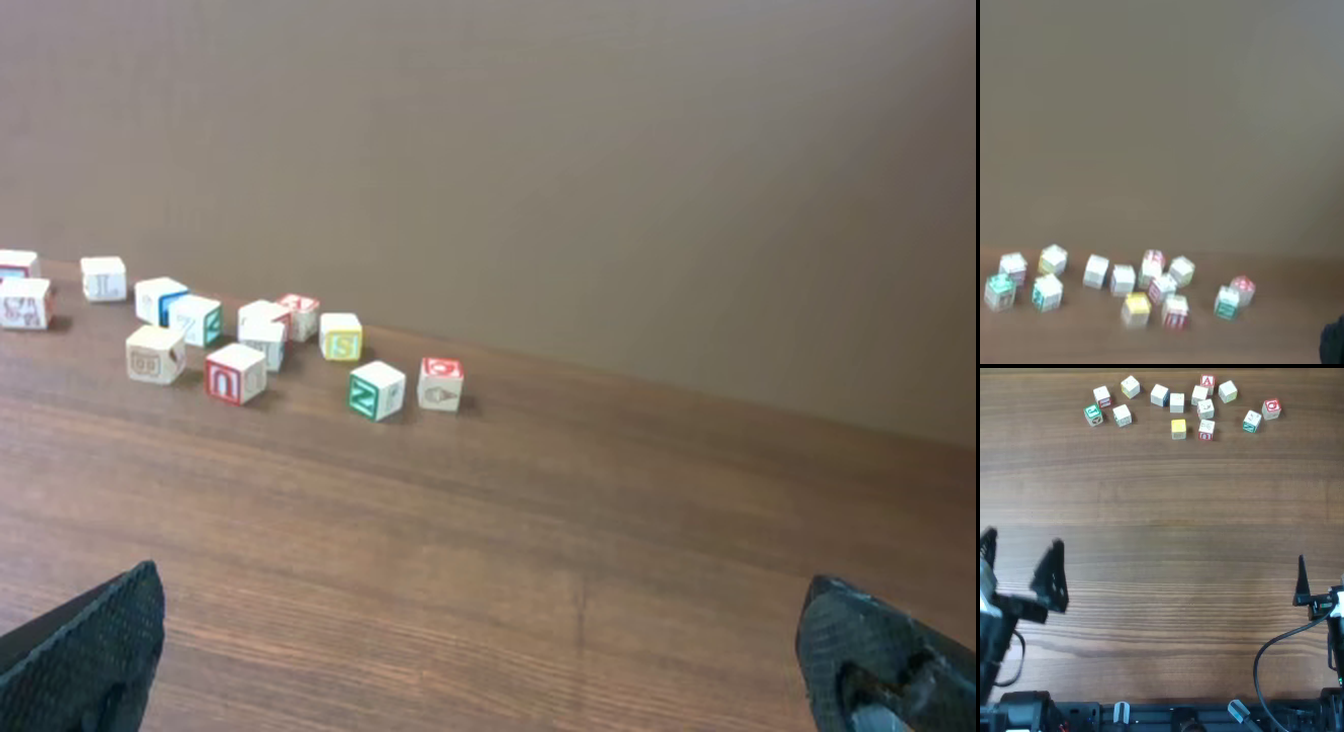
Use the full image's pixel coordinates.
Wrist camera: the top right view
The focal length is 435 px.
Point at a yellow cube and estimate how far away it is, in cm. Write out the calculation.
Pixel: (1137, 310)
Edges: (1136, 292), (1136, 328)
Size in pixels = 328 - 292 = 36 px
Real size: about 5.0 cm
Depth = focal length * real size / size in pixels = 435 * 5.0 / 36 = 60.4 cm
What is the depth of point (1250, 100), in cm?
69.7
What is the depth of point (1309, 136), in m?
0.766
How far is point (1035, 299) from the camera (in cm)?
59.5
